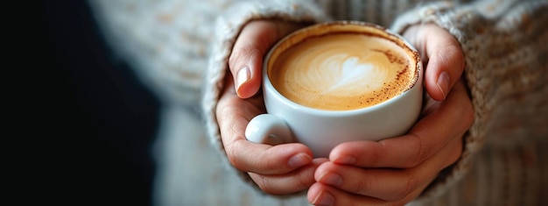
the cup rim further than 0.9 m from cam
no

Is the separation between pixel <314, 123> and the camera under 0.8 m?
yes

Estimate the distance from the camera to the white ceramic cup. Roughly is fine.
approx. 0.55 m

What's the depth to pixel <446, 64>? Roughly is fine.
approx. 0.60 m

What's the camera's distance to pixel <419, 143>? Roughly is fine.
approx. 0.58 m

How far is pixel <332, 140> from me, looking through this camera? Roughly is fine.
approx. 0.56 m

